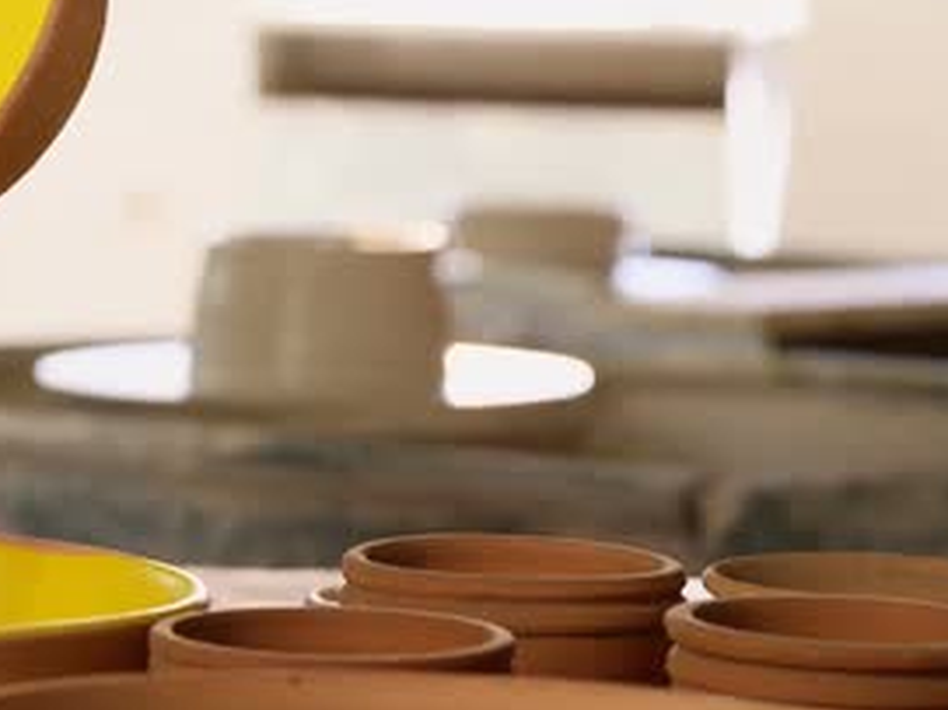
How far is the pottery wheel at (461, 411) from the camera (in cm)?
245.4
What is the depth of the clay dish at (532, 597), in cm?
136.7
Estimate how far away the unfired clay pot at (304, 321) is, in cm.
255.4
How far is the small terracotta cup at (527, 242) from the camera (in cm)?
346.9
